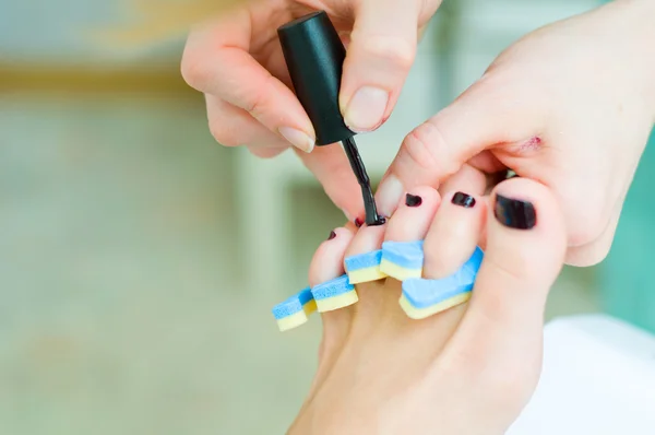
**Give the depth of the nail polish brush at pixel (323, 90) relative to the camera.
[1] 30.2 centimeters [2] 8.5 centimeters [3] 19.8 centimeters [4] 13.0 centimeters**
[1] 30.2 centimeters

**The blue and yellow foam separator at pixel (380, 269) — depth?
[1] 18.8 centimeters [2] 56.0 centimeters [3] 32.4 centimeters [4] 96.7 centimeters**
[3] 32.4 centimeters

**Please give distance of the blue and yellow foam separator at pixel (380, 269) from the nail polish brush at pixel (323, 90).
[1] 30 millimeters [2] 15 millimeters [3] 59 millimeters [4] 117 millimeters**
[3] 59 millimeters

